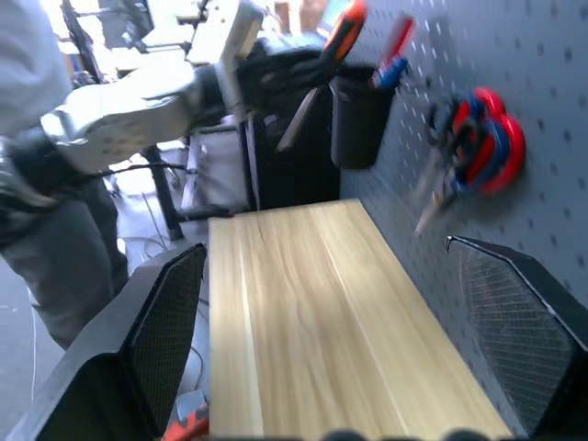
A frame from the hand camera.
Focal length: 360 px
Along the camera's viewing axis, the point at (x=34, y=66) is 63.3 cm out.
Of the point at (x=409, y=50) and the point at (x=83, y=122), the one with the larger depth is the point at (x=409, y=50).
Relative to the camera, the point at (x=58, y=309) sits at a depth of 89.7 cm.
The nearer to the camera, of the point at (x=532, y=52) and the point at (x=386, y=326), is the point at (x=532, y=52).
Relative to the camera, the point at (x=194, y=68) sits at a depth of 30.9 cm.
